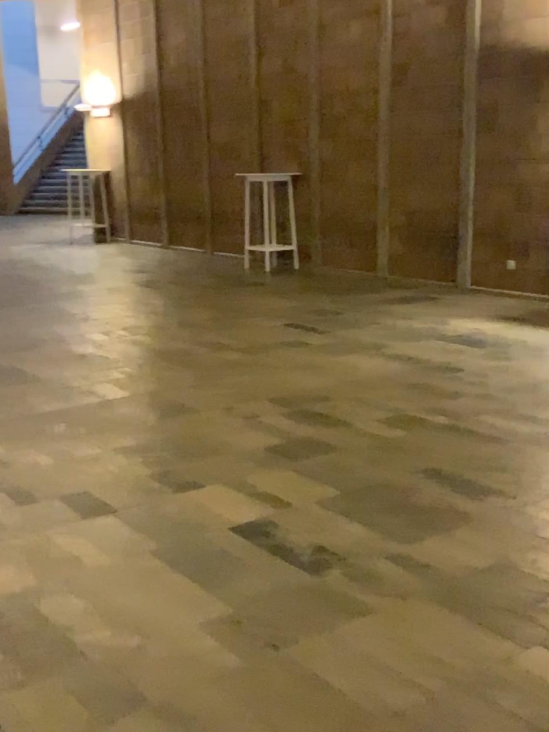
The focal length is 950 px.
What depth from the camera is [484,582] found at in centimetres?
329

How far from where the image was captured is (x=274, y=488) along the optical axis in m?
4.18

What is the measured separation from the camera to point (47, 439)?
4.85 m

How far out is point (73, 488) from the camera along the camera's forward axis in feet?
13.8

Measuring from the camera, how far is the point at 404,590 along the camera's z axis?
324 centimetres

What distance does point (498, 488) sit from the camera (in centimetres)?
416

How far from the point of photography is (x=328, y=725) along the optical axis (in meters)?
2.49

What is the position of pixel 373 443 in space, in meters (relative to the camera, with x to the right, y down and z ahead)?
(0.50, 0.39, 4.75)

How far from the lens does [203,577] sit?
3358 mm

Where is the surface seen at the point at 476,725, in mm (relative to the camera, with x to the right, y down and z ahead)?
(531, 948, 2473)

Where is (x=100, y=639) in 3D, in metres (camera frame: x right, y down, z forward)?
(-0.54, 0.85, 2.94)

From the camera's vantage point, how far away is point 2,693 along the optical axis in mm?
2652
